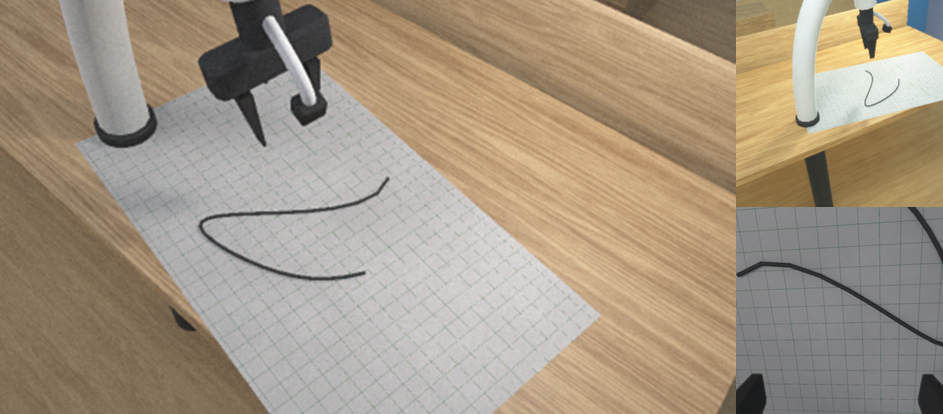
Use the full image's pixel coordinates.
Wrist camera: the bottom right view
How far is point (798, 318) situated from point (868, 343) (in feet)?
0.309

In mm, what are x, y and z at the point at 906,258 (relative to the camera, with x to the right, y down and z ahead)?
(73, -58, 228)

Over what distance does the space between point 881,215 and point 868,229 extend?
2.0cm

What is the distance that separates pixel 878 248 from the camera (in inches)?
9.01

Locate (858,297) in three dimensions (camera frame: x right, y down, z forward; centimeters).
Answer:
(2.2, -1.5, 24.3)

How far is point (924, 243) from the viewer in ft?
0.725

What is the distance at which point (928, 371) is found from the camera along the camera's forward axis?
26.5cm

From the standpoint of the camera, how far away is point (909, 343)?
10.12 inches

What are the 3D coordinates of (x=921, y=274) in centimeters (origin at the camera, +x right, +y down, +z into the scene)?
(9.2, -4.0, 23.1)

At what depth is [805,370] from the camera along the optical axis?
0.288 meters

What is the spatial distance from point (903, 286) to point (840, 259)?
7.8 cm

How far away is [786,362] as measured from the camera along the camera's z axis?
0.947 feet

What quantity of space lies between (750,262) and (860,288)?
0.134m

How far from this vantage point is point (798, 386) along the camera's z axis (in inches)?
11.72

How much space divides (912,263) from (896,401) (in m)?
0.184

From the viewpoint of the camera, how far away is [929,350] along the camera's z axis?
256 mm

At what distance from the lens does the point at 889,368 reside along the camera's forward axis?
27.1 centimetres
